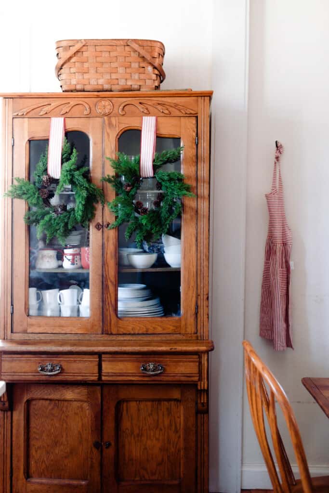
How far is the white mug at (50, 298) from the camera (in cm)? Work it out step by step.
Edges: (50, 289), (50, 306)
Real size ≈ 7.7 cm
Apparent size = 306 - 289 = 17 px
Focal length ≈ 390 px
Distance = focal length * real size / apparent size = 390 * 7.7 / 17 = 176.6 cm
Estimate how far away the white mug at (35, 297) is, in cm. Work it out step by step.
Edges: (35, 287), (35, 305)
Real size ≈ 7.8 cm
Apparent size = 305 - 287 = 18 px
Distance = focal length * real size / apparent size = 390 * 7.8 / 18 = 169.0 cm
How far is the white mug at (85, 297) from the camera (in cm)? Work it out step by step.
Edges: (85, 288), (85, 306)
Real size ≈ 7.9 cm
Apparent size = 306 - 288 = 18 px
Distance = focal length * real size / apparent size = 390 * 7.9 / 18 = 171.2 cm
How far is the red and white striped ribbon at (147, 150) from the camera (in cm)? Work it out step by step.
Edges: (149, 116), (146, 178)
Real size ≈ 26.4 cm
Apparent size = sqrt((149 - 146)^2 + (178 - 116)^2) = 62 px
Distance = focal length * real size / apparent size = 390 * 26.4 / 62 = 166.1 cm
